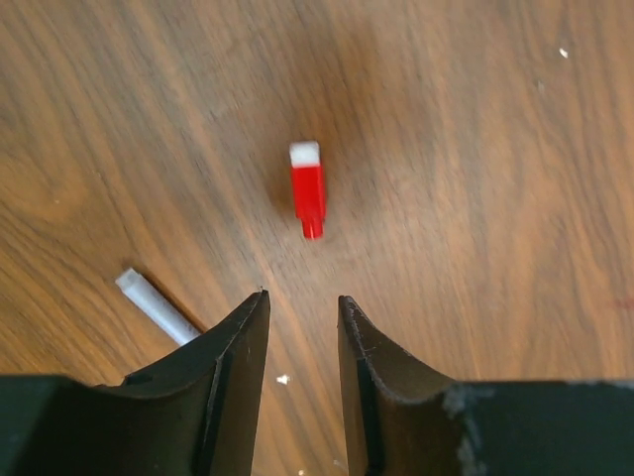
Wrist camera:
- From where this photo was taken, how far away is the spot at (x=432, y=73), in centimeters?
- approximately 15.0 cm
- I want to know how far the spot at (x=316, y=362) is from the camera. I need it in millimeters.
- approximately 216 mm
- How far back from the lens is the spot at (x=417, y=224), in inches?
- approximately 7.0 in
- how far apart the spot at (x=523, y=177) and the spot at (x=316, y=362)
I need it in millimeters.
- approximately 141 mm
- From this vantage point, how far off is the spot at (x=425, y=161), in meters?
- approximately 0.166 m
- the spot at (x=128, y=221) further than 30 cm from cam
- no
